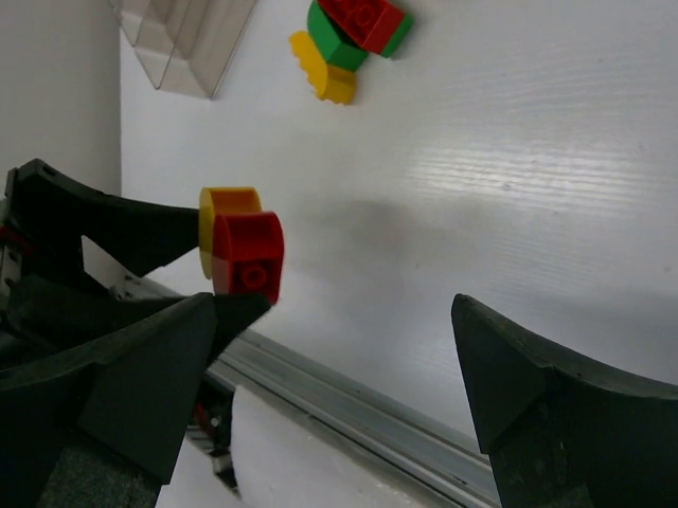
Range to the metal rail located at 403,424? In inches, please. Just the number.
13.0

camera distance: the spot at 577,87 less than the spot at 197,464?
Yes.

Quick one: the spot at 222,257 nearer the lens than the spot at 232,76?
Yes.

Could you figure out which of the spot at 449,361 and the spot at 566,85 is farther away?
spot at 449,361

What's the depth to the spot at 183,151? In inches, please. Just the number.
20.3

